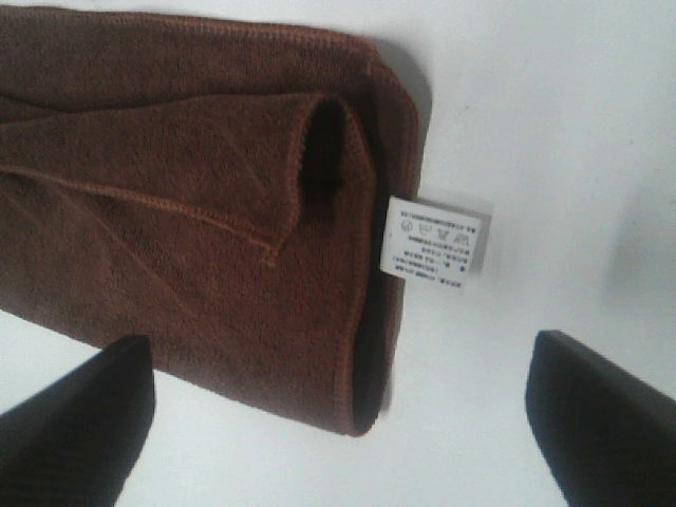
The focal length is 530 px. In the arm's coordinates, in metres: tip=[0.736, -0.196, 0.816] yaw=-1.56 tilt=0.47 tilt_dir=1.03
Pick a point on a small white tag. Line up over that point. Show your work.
Small white tag: pixel (435, 246)
Spot straight below the gripper: (411, 305)
Error right in the picture: about 0.008 m
Error up in the picture: about 0.022 m
Picture right, in the arm's axes = (cos(yaw), sin(yaw)) = (cos(-1.56), sin(-1.56)) = (0.011, -1.000)
Picture up, in the arm's axes = (-sin(yaw), cos(yaw)) = (1.000, 0.011)
Move = error right * picture right + error up * picture up = 0.008 * (0.011, -1.000) + 0.022 * (1.000, 0.011) = (0.022, -0.008) m
Target = tip + move = (0.736, -0.196) + (0.022, -0.008) = (0.758, -0.204) m
Distance to move = sqrt(0.022^2 + (-0.008)^2) = 0.023 m
Already lined up (within 0.02 m)? 0.023 >= 0.02, so no
